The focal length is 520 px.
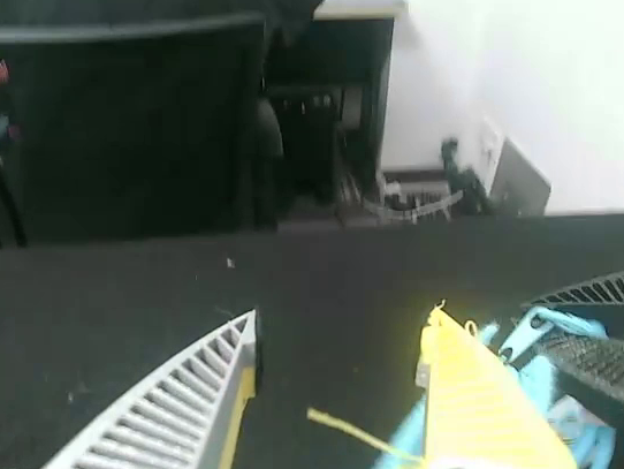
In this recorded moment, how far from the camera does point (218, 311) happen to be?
0.497m

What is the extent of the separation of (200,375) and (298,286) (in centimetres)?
42.0

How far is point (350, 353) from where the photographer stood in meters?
0.451

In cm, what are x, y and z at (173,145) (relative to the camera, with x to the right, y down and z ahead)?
(-19.9, -12.7, 75.2)

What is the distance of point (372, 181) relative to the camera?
64.35 inches

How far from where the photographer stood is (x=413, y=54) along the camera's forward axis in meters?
1.504

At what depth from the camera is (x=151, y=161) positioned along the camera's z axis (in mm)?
760

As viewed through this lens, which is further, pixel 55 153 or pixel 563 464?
pixel 55 153

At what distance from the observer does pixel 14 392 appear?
43.1cm

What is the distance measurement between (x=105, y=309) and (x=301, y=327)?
0.191 meters

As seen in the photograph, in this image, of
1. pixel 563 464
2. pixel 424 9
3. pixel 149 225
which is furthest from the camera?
pixel 424 9

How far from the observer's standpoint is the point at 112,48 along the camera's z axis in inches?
25.83

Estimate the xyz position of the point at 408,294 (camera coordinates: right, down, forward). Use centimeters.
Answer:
(9.3, 5.8, 50.8)

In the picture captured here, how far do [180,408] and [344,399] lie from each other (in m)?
0.339

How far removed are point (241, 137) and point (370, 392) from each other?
478mm

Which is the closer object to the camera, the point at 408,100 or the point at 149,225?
the point at 149,225

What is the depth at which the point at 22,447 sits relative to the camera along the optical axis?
1.282 feet
